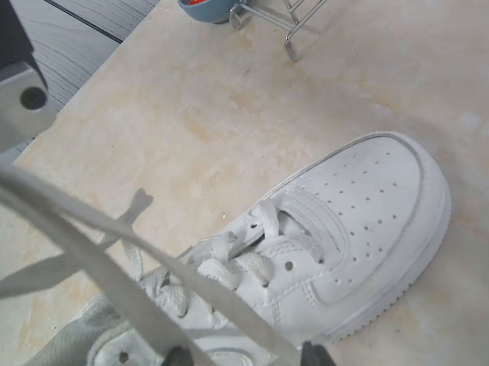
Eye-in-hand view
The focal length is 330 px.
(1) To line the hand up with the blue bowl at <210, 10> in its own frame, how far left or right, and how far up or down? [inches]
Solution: Move the gripper 1.9in to the left and 2.6in up.
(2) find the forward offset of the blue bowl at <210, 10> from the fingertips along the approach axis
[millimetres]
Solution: 363mm in the pointing direction.
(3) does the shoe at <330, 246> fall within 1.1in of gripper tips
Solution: No.
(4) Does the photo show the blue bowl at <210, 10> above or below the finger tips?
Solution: The blue bowl at <210, 10> appears above the finger tips in the photo.
